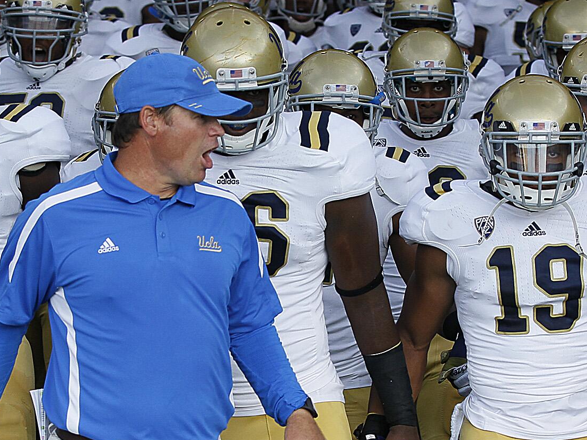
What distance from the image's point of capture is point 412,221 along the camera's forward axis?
7.15m

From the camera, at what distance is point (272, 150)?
6.89 meters

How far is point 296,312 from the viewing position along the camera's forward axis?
6.83 metres

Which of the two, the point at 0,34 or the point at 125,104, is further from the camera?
the point at 0,34

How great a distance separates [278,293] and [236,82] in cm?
56

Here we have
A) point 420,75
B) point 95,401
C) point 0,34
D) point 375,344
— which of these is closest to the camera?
point 95,401

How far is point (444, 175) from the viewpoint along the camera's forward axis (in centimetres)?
908

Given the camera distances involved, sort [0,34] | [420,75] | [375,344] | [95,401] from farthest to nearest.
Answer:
[0,34], [420,75], [375,344], [95,401]

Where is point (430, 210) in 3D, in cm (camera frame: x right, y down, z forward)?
(37, -2, 710)

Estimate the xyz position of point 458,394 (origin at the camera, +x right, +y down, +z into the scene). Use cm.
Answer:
(53, 56, 855)

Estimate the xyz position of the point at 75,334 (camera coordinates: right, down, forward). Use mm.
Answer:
(-460, 242, 5581)

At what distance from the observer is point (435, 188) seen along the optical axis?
24.0 feet

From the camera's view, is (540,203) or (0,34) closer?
(540,203)

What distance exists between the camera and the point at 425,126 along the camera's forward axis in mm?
9186

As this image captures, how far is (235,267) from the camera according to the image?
5738 millimetres

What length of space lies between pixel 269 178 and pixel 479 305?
2.10 ft

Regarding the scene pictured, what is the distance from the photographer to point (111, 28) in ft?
41.2

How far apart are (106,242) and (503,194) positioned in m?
1.77

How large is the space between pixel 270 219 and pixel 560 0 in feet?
13.6

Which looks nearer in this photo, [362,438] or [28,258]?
[28,258]

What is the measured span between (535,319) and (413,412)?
396mm

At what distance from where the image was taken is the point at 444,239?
22.9ft

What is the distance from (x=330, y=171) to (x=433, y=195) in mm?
537
